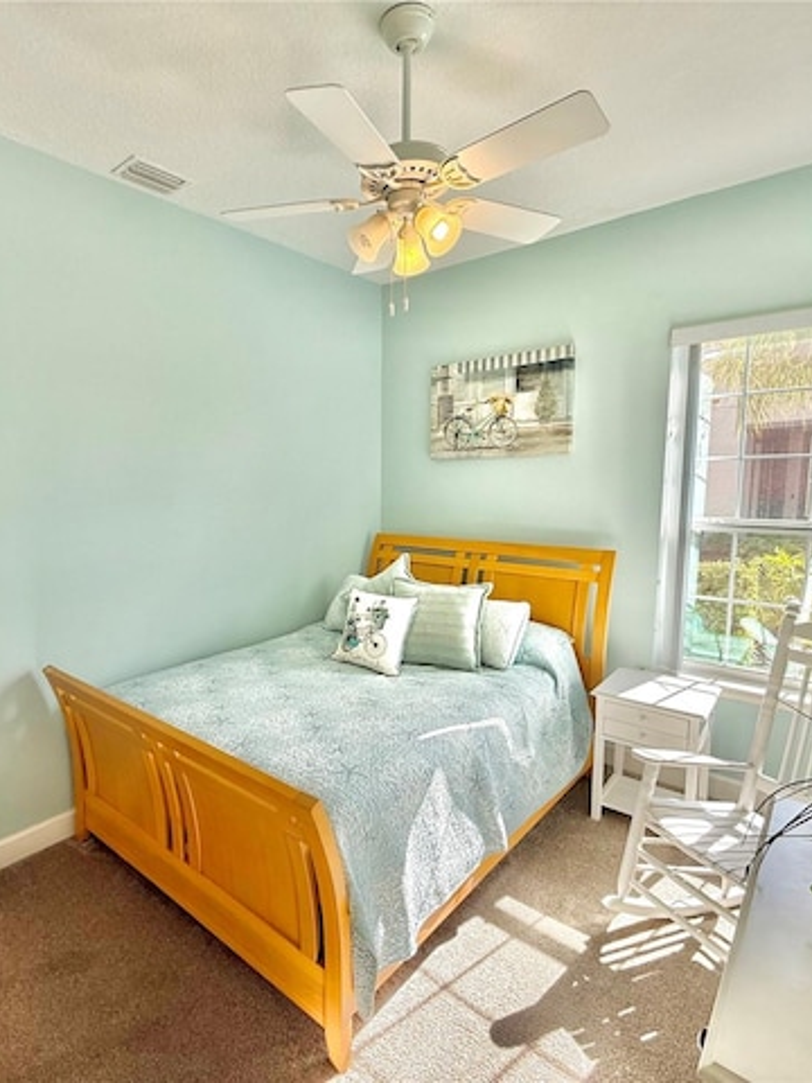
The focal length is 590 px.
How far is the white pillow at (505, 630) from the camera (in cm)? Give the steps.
Edge pixels: (505, 600), (505, 670)
Real size ≈ 32.2 cm
Size in pixels = 670 - 600 = 70 px
Depth = focal length × real size / size in pixels = 590 × 32.2 / 70 = 271.4 cm
